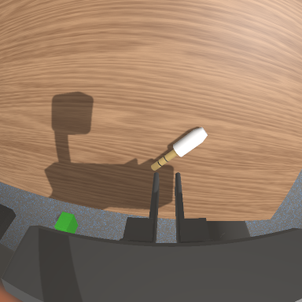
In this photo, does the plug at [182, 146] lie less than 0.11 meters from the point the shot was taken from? No
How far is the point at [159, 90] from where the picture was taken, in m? About 0.132 meters
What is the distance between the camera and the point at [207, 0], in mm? About 90 millimeters
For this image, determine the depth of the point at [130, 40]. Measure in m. About 0.114 meters
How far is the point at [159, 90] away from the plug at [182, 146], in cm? About 5.1 centimeters
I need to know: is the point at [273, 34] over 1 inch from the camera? Yes
